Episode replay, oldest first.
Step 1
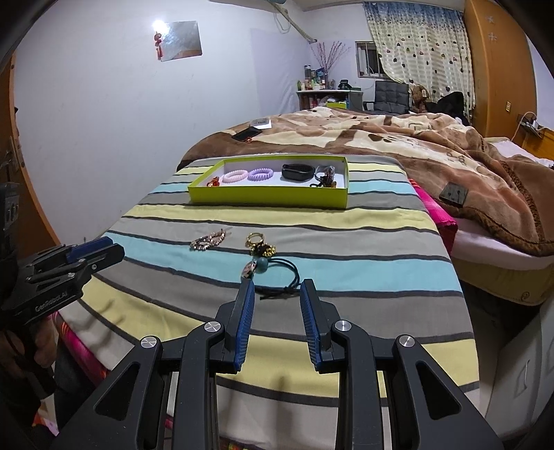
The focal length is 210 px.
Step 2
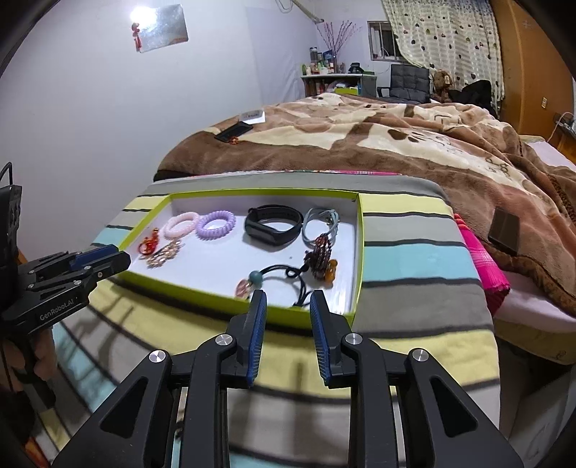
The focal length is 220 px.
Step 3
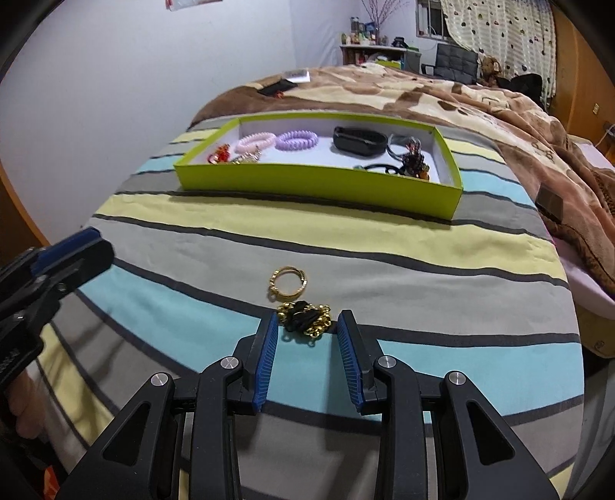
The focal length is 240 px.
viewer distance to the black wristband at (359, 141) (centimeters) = 23
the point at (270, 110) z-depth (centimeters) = 59
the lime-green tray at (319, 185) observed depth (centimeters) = 18
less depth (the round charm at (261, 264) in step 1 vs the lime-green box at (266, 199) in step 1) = round charm
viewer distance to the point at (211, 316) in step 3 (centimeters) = 14
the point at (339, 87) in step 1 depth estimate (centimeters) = 213
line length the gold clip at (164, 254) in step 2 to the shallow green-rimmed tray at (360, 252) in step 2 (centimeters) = 22
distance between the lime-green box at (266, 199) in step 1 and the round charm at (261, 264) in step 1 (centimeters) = 13
